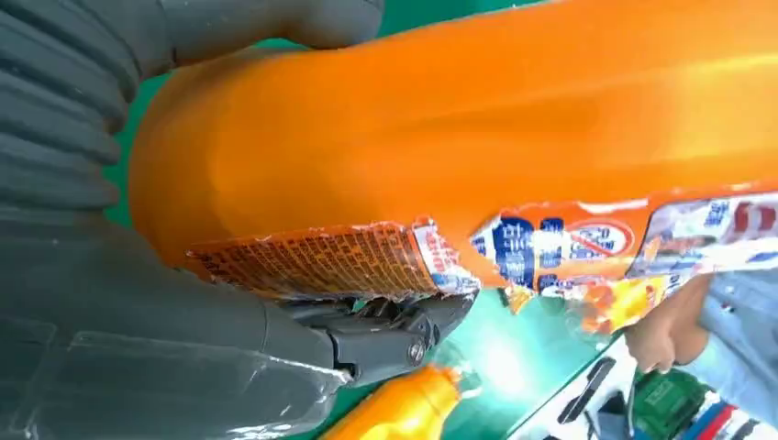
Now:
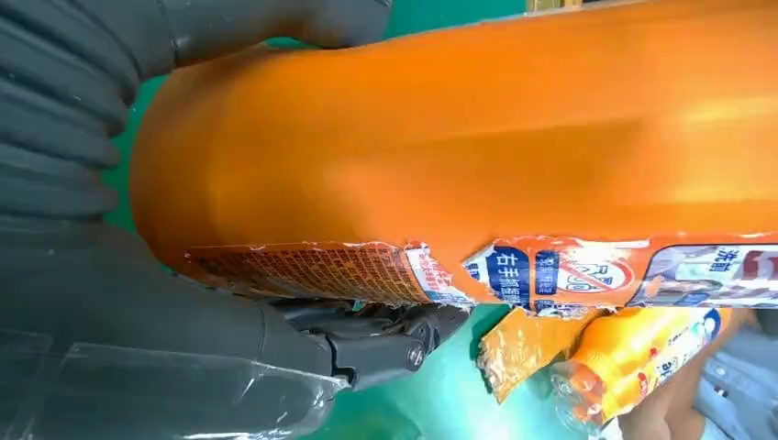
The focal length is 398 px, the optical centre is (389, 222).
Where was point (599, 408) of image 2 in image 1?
[608, 316]
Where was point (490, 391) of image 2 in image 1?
[505, 304]
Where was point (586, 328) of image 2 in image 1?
hidden
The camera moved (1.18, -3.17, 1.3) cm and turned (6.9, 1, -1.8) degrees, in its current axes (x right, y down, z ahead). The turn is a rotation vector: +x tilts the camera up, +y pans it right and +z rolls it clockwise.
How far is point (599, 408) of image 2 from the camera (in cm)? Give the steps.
Match in image 1: (608, 316)
Lens distortion: small
With the camera's turn undone = (608, 316) rotated by (-6.9, -1, 1.8) degrees = (603, 374)
Disparity in y = 374 - 408 = -34 px
Pixels from centre = 374 - 222 = 152 px
Depth = (focal length * move down - pixels from centre * move ahead) / disparity = (398 * (-3.17) - 152 * 1.3) / (-34) = (-1261.66 - 197.6) / (-34) = -1459.26 / (-34) = 42.9 cm
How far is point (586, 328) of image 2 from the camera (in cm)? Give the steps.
Match in image 1: hidden, so can't triangulate
Depth ~ 46.2 cm
